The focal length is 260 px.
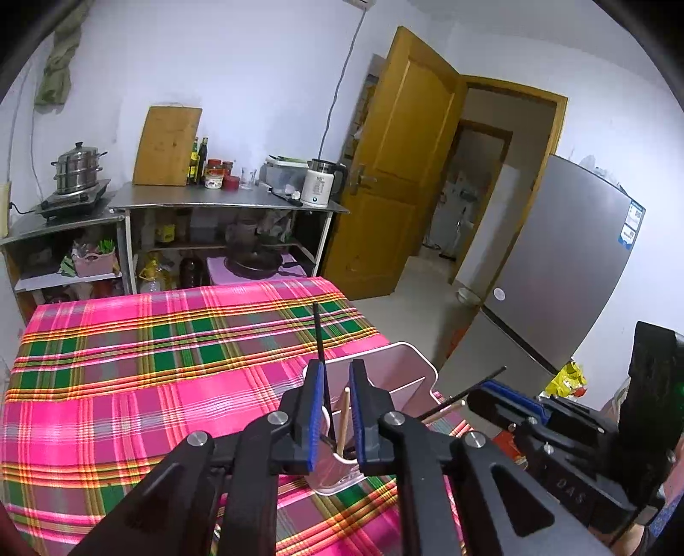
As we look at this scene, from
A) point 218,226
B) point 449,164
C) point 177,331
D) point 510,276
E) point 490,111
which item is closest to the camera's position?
point 177,331

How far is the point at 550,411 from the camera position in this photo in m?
0.13

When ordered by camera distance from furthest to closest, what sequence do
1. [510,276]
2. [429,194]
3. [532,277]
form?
[429,194]
[510,276]
[532,277]

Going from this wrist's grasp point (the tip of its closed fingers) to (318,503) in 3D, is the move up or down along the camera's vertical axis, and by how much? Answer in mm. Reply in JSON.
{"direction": "down", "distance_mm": 203}

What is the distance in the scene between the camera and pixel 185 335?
0.39 m

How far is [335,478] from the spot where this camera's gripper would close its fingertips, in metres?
0.18

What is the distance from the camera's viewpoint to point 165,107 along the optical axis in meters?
0.85

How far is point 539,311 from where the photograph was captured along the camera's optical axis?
2.779 feet

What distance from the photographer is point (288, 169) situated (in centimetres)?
129.0

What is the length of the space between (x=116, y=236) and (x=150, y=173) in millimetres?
467

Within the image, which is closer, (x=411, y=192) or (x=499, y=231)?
(x=411, y=192)

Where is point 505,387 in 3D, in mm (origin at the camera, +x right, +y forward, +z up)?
(117, 150, -62)

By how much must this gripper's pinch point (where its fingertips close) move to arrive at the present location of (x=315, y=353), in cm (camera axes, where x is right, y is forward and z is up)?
(-4.1, 32.6, -6.0)

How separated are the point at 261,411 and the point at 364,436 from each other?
29.8 centimetres

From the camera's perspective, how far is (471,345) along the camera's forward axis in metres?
1.14

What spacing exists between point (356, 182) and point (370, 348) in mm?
1182

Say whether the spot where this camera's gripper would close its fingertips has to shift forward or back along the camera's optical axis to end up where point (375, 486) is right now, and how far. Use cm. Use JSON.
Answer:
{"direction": "forward", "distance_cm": 14.2}

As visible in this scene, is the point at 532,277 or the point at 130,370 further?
the point at 532,277

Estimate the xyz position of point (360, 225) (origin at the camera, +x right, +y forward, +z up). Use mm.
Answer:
(134, 1619, 470)

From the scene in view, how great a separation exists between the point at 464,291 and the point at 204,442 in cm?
307.9

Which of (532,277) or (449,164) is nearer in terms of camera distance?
(532,277)

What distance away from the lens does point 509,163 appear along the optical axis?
2133 mm

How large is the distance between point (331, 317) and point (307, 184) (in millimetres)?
912

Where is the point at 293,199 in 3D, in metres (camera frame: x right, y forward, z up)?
(-0.231, 1.242, 0.504)

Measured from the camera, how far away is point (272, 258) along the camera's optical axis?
136.8 cm

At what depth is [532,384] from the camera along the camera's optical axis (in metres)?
0.87

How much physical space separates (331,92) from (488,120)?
213.9 cm
